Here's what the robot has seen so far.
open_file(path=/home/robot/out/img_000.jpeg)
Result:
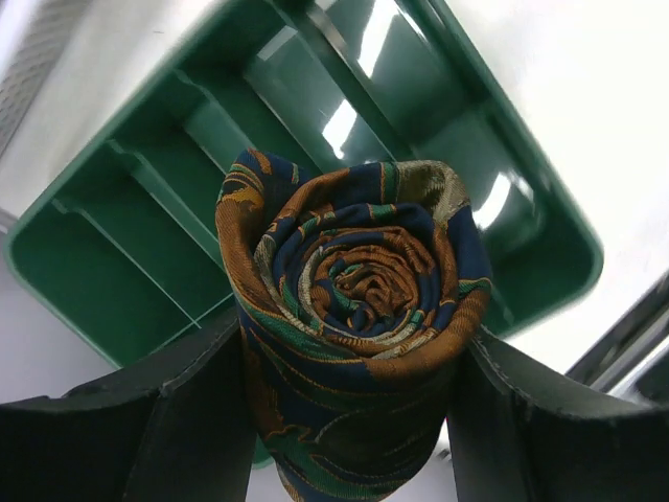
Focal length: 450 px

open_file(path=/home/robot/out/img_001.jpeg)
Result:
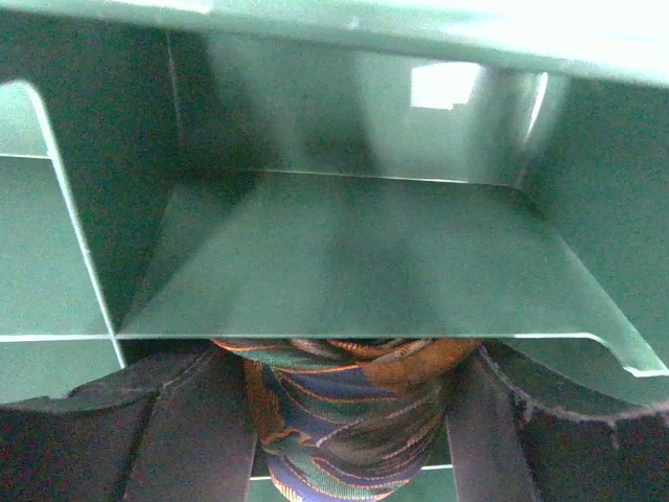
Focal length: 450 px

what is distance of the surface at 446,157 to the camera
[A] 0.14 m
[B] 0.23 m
A
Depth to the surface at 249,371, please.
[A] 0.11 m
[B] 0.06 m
A
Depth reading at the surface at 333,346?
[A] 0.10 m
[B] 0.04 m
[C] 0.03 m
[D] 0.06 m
A
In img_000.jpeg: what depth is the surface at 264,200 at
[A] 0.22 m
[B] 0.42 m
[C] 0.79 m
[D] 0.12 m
D
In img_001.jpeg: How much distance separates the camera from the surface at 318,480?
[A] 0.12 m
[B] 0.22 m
A
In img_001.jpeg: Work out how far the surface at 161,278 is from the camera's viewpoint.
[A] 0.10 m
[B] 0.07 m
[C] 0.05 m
A
